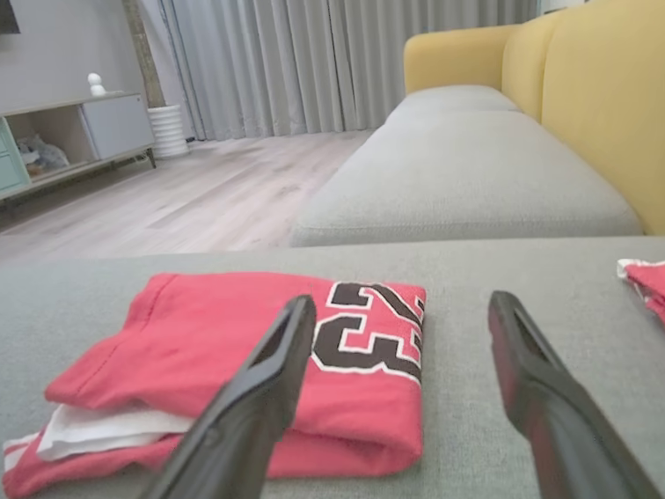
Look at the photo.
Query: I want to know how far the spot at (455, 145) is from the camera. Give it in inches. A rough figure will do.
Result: It's 37 inches away.
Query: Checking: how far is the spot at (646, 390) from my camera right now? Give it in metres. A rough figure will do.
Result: It's roughly 0.22 metres from the lens.
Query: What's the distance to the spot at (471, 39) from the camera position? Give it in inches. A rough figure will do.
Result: That's 96 inches.
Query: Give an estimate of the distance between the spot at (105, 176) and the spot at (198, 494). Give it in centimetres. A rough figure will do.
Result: It's about 334 centimetres.
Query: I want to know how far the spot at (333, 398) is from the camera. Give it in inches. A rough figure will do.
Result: The camera is 9 inches from the spot at (333, 398).
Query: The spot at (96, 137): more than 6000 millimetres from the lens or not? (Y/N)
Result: N
